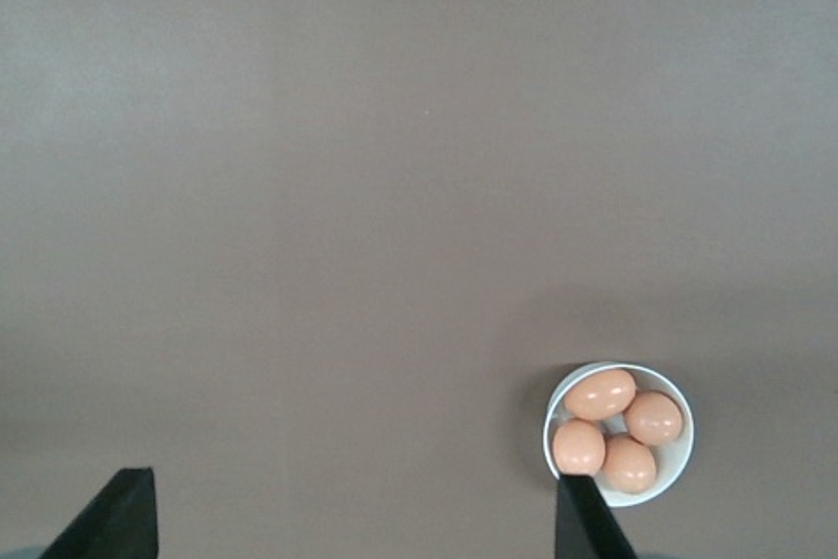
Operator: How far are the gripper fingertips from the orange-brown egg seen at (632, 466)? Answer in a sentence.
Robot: Right now, the orange-brown egg seen at (632, 466) is 0.434m from the gripper tips.
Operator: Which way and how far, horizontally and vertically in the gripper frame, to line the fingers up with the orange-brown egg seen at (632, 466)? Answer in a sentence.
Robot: Aligning the claw with the orange-brown egg seen at (632, 466) in the gripper's own frame takes 0.192m right and 0.162m down.
